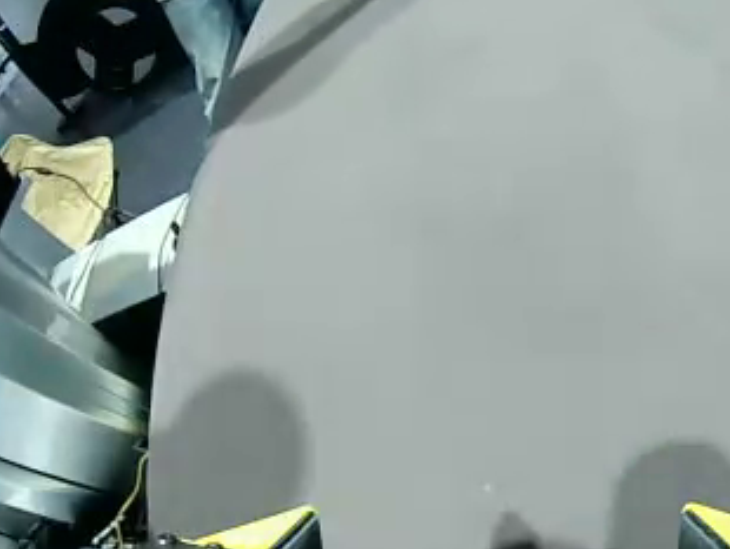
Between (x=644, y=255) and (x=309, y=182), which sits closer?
(x=644, y=255)

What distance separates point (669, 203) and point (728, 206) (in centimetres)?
4.0

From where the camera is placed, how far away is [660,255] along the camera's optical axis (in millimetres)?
257

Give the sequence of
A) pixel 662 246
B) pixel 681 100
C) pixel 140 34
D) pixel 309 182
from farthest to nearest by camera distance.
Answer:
pixel 140 34, pixel 309 182, pixel 681 100, pixel 662 246

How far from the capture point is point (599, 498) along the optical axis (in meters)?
0.206

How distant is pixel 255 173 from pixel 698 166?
36.8cm

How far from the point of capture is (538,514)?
0.707 ft

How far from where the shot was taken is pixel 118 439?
0.629m

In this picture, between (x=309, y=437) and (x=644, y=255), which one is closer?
(x=644, y=255)

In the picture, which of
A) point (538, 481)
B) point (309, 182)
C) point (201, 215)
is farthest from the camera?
point (201, 215)

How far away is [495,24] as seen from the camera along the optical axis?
1.453 ft

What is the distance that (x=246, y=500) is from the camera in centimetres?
29.0

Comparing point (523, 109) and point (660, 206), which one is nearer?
point (660, 206)

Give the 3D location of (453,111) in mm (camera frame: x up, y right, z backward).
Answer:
(134, 66, -390)

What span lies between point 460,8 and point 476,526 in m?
0.493

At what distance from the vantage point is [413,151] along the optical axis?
38.2 centimetres

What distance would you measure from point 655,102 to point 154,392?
0.449 metres

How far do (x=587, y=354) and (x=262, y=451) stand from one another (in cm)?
20.8

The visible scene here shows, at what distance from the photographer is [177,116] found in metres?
2.220

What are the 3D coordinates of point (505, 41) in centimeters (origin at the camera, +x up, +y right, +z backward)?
(22.3, 11.7, -42.2)

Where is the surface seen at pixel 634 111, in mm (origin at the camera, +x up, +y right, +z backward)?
(129, 191, -320)

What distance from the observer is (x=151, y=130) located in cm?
228.2

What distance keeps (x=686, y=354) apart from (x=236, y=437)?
11.13 inches
